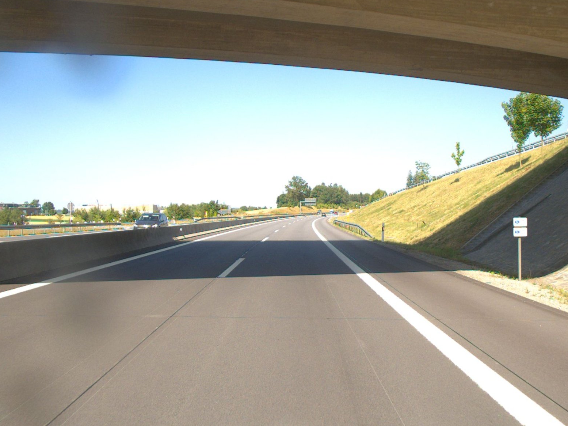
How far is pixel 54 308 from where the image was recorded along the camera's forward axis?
31.1 feet

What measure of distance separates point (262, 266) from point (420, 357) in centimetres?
1123

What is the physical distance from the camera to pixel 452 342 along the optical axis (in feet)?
23.4

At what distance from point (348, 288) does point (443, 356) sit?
18.9ft

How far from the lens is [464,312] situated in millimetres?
9420

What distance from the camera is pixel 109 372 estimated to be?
222 inches

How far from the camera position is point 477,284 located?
1328 centimetres

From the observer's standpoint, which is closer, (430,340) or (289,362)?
(289,362)

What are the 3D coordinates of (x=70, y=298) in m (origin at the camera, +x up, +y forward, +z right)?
(-1.44, 10.54, -3.76)

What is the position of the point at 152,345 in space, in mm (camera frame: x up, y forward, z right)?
(-1470, 6943, -1538)

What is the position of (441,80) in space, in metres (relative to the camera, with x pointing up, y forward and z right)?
(5.40, 25.01, 6.76)

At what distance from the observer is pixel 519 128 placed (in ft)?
186

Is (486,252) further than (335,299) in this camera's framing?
Yes

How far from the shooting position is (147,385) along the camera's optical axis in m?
5.30

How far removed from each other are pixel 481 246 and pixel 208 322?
71.5 feet

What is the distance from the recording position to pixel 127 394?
16.9 ft

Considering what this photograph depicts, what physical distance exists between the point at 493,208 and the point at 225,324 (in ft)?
88.2

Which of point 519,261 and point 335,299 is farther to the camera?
point 519,261

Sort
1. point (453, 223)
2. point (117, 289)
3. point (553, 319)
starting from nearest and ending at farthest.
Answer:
point (553, 319) → point (117, 289) → point (453, 223)

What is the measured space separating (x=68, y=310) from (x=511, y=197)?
89.7ft

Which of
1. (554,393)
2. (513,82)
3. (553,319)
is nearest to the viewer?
(554,393)

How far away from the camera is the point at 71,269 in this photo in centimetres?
1597

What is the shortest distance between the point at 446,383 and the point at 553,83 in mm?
23286
